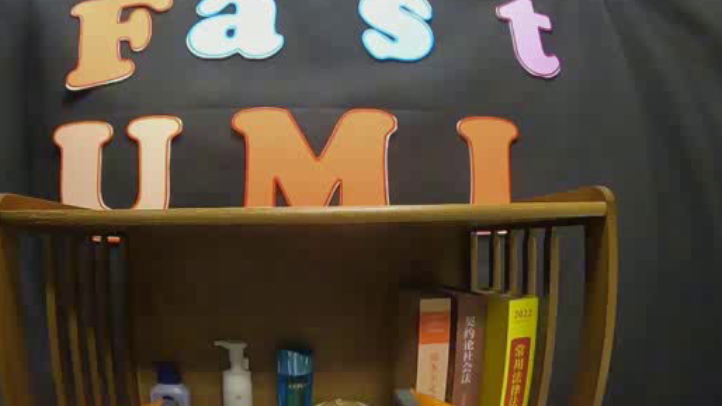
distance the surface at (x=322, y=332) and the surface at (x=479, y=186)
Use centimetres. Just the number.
59.2
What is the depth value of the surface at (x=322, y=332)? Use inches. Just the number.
28.0
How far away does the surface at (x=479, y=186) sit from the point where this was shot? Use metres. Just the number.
1.096
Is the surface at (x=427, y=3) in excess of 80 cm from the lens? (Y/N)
Y
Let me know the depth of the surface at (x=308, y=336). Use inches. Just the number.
27.8
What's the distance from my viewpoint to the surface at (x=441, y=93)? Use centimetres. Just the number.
113.6
